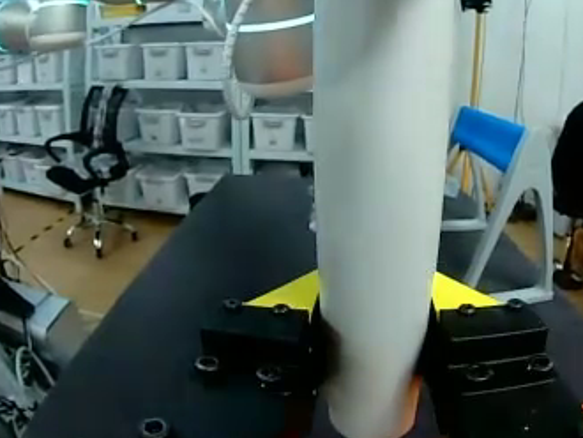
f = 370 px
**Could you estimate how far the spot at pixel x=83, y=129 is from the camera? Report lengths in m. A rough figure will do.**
2.2 m.

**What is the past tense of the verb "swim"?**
Swam

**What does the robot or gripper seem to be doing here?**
It seems to be holding or lining up with a tall, pale cylinder between its jaws.

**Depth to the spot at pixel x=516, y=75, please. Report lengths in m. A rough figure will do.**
2.3 m.

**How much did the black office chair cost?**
The photo doesn't show the chair's price, so I can't tell.

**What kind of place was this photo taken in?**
It looks like a workshop or lab with a dark-topped table and storage shelves along the wall.

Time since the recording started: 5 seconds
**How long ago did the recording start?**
The recording started 5 seconds ago.

